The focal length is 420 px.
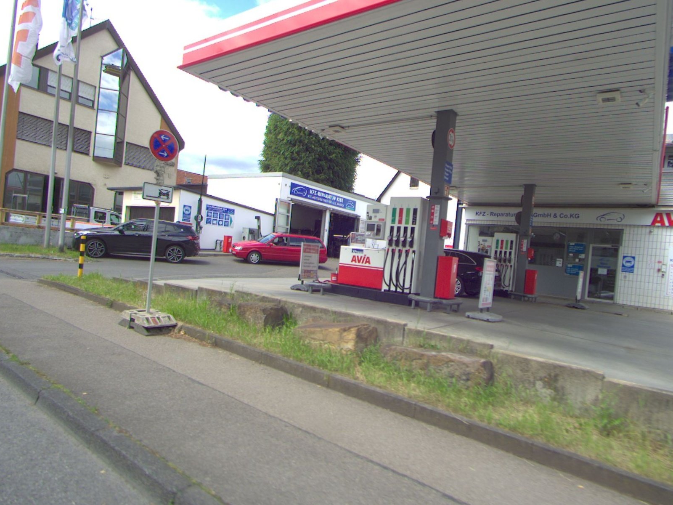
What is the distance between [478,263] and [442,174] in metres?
4.84

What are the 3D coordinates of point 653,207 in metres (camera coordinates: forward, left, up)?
(14.93, -11.89, 1.63)

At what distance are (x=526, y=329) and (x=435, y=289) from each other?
1.88 metres

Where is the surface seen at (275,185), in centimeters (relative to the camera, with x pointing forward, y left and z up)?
(2504, 357, 381)

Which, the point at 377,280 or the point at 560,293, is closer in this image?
the point at 377,280

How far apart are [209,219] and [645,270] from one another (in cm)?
1918

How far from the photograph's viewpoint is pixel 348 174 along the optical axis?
39585 mm

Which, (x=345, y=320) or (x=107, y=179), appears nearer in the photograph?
(x=345, y=320)

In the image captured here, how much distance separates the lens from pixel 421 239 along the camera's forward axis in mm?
8575

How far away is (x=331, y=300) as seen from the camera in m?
8.48

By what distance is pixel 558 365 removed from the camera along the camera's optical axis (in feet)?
15.4

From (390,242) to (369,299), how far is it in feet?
4.17

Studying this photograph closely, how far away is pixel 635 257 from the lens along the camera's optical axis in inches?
594

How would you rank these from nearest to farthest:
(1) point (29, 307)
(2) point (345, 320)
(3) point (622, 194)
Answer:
(2) point (345, 320) → (1) point (29, 307) → (3) point (622, 194)

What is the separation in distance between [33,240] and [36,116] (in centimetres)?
1269

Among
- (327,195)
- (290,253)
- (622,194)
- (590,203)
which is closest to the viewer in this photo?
(622,194)

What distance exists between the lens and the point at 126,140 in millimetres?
28806

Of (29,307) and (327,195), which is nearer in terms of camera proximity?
(29,307)

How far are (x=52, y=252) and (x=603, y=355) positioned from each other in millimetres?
16307

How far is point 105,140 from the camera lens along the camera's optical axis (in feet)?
102

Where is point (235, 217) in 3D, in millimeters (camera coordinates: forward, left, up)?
(22452, 5310, 1779)

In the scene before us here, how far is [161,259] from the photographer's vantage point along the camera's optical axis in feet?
56.5

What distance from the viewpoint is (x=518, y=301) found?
43.9 ft
